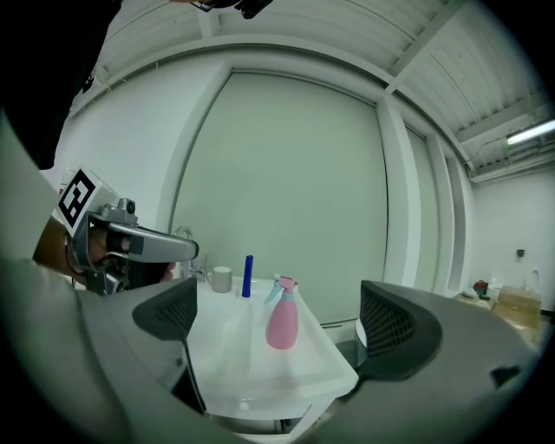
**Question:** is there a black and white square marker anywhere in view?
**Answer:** Yes, there's one on the left, on a white block by the other gripper.

**Question:** How far away from the viewer does the blue tube @ <248, 276> sit?
**Answer:** 50.8 cm.

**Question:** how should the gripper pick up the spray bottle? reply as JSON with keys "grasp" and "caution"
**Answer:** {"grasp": "close the jaws around the sides of the body, keeping it upright", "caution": "don't squeeze the trigger or crush the body"}

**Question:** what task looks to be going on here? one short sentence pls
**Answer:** It looks like handheld or robot grippers are about to handle items on a white table, though the exact goal isn't clear.

**Question:** Compare the depth of the pink spray bottle @ <282, 316> and the white mug @ <223, 278>. Which is farther?
**Answer:** The white mug.

